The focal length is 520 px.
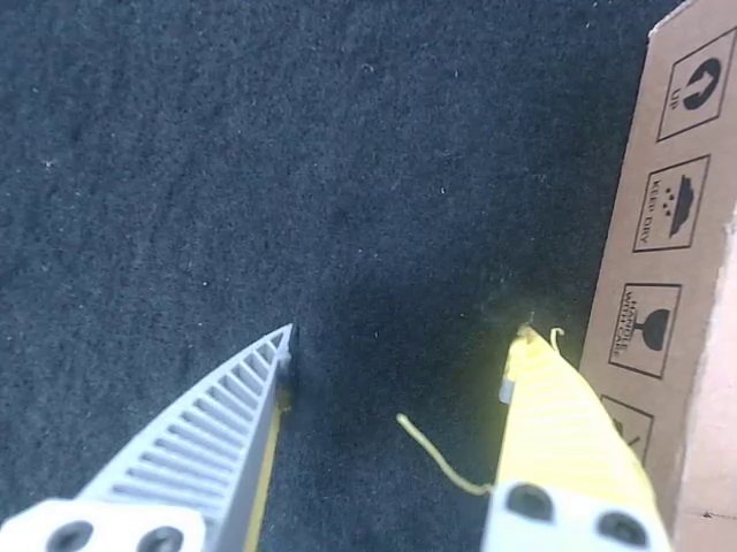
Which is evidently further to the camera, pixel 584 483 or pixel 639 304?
pixel 639 304

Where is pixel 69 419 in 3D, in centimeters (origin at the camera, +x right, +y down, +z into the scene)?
(-7.9, 4.2, 14.6)

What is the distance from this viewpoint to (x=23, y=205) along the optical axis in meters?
0.14

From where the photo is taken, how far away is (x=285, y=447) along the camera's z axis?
150 mm

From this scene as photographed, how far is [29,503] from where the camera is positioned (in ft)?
0.48

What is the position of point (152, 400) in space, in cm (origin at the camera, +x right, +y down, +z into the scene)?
(-5.7, 3.7, 14.8)

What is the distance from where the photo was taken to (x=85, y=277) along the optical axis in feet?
0.48

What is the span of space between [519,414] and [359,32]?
0.370 feet

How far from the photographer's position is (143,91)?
147 mm

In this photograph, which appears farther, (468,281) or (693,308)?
(468,281)

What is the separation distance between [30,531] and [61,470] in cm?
9.3

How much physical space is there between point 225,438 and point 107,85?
0.11m

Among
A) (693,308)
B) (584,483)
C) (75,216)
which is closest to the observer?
(584,483)

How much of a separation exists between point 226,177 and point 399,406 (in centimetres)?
8.3

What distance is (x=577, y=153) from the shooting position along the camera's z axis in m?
0.16

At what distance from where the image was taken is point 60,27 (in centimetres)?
14.6

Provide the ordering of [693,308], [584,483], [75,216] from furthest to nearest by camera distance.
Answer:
[75,216] > [693,308] > [584,483]

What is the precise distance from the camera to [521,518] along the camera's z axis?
73 mm

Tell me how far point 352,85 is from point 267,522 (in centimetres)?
12.8

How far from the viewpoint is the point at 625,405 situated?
0.410 ft

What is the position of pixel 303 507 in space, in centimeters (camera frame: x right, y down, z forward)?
(-1.5, 6.9, 15.1)

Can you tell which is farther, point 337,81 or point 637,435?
point 337,81

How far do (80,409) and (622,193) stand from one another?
6.55 inches
